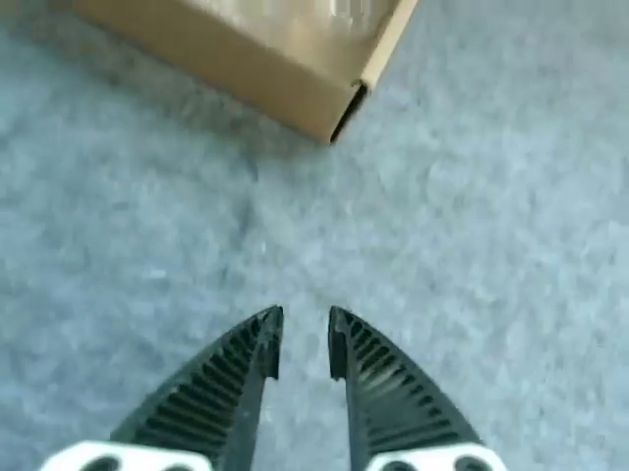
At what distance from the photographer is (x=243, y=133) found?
0.572 ft

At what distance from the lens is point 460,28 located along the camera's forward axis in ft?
0.751

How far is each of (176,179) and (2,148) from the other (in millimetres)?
56

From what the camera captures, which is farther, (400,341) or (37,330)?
(400,341)

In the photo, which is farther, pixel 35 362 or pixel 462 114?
pixel 462 114

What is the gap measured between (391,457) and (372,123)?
0.482 feet

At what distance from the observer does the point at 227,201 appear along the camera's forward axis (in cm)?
16.3

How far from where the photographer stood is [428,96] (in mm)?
207

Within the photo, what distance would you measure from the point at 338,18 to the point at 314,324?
142mm

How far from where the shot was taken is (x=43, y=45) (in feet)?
0.537

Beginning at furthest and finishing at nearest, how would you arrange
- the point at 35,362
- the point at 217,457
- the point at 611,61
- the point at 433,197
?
the point at 611,61 > the point at 433,197 > the point at 35,362 > the point at 217,457

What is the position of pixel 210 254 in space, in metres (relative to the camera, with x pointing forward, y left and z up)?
(0.156, 0.040, -0.006)

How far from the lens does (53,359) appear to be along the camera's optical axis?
13.3 cm

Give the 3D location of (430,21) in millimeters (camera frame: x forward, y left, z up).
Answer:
(225, -53, 109)

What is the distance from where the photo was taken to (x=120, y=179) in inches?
6.13

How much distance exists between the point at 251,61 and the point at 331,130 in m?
0.040

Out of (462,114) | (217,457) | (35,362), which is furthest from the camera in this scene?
(462,114)

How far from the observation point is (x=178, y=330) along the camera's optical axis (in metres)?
0.145

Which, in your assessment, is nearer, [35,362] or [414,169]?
[35,362]

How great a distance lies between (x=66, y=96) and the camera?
0.525 feet

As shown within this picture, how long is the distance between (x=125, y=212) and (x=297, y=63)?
7.8 centimetres

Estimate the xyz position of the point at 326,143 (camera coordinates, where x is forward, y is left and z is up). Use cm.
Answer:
(18.3, -0.1, 3.8)

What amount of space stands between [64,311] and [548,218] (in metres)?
0.196
